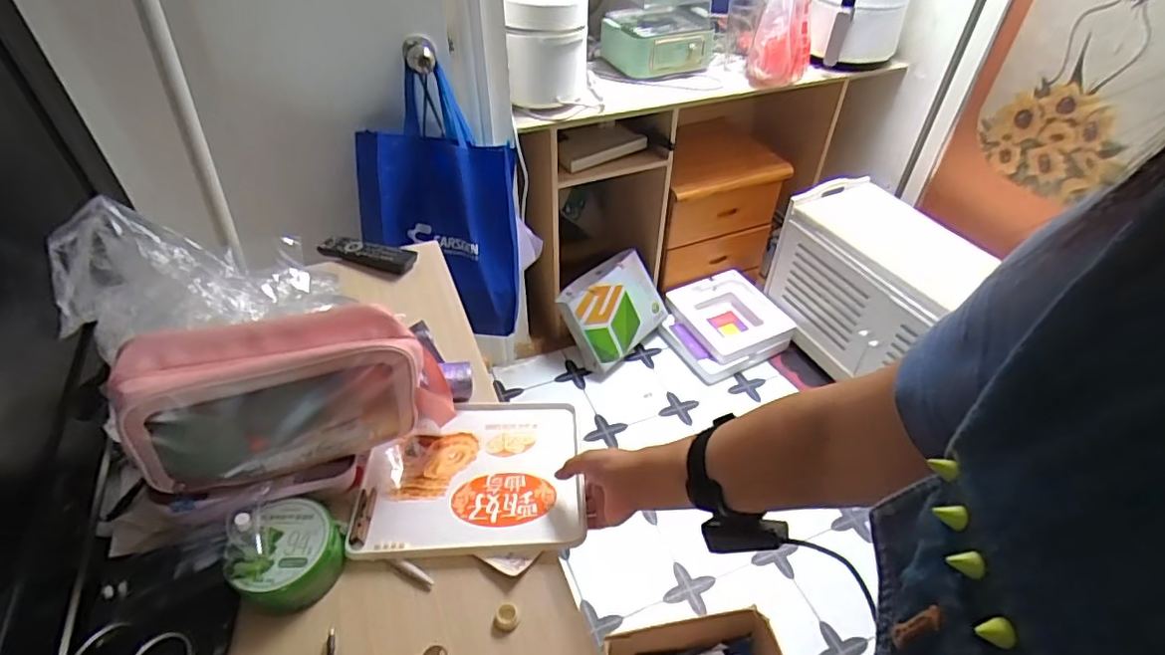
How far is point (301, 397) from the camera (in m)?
0.553
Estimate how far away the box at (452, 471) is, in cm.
67.9
